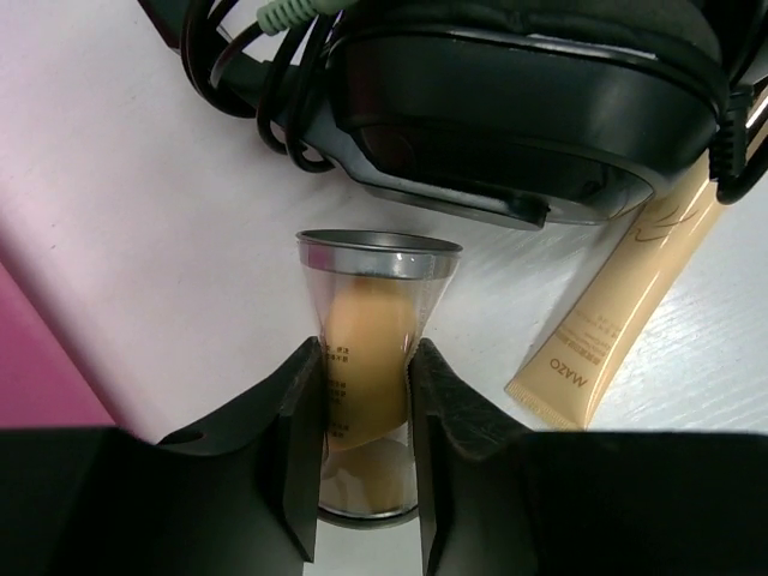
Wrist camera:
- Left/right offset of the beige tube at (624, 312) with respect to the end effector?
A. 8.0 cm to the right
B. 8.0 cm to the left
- A.
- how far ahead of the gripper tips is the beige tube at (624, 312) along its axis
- 0.6 cm.
